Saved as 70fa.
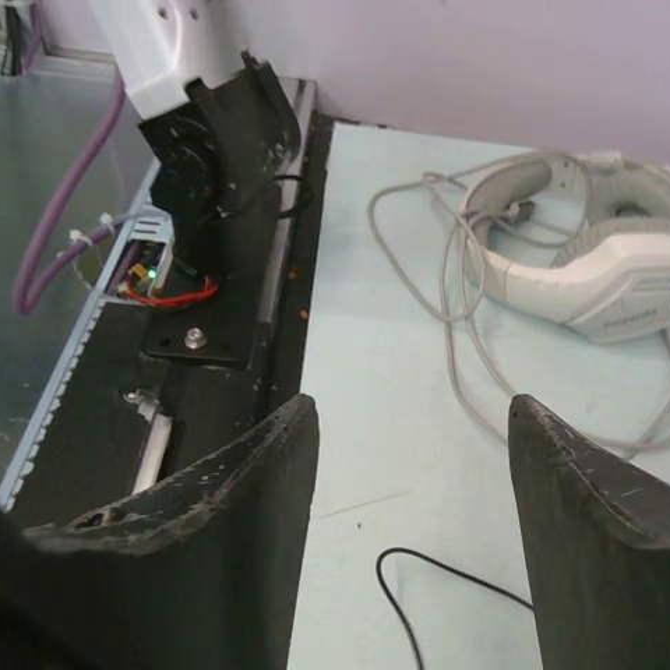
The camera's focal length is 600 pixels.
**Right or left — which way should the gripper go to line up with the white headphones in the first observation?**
Right

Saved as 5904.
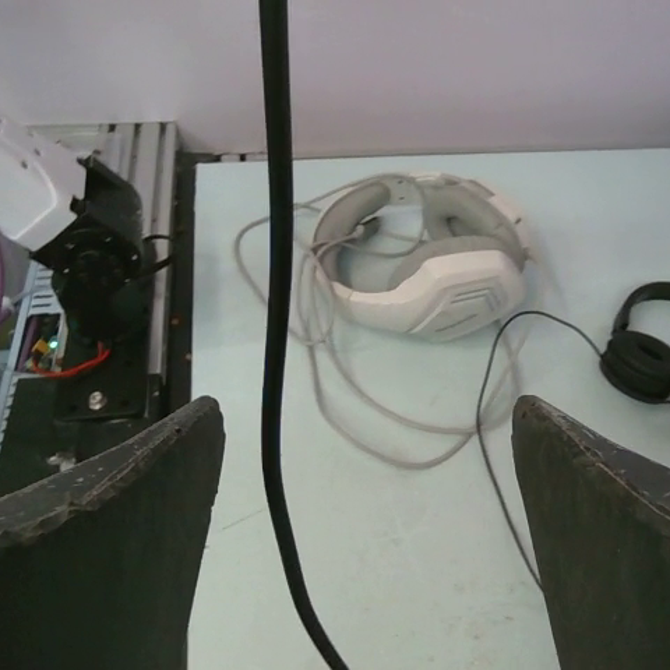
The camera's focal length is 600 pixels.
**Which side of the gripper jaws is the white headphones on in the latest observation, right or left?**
Right

